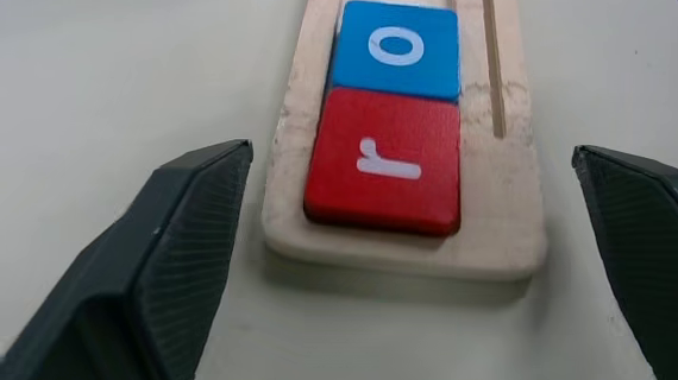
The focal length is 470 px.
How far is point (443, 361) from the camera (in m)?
0.084
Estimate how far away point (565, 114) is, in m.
0.117
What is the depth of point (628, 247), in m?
0.083
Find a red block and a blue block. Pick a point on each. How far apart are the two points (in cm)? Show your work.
Red block: at (384, 171), depth ≈ 9.2 cm
Blue block: at (397, 49), depth ≈ 11.1 cm
Offset in the image plane ≈ 2.7 cm
Depth offset = 11.1 − 9.2 = 1.9 cm
Total distance = √(offset in the image plane² + depth offset²) = √(2.7² + 1.9²) = 3.3 cm
